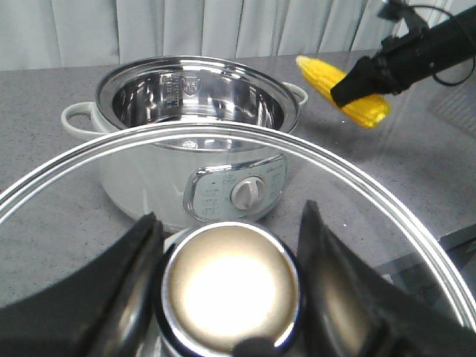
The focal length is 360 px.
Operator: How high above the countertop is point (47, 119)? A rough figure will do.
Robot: 0.00 m
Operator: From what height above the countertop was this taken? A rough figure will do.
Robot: 0.33 m
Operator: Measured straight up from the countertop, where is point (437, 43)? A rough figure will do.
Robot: 0.22 m
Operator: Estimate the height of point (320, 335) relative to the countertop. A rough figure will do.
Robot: 0.25 m
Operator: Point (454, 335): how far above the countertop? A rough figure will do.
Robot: 0.27 m
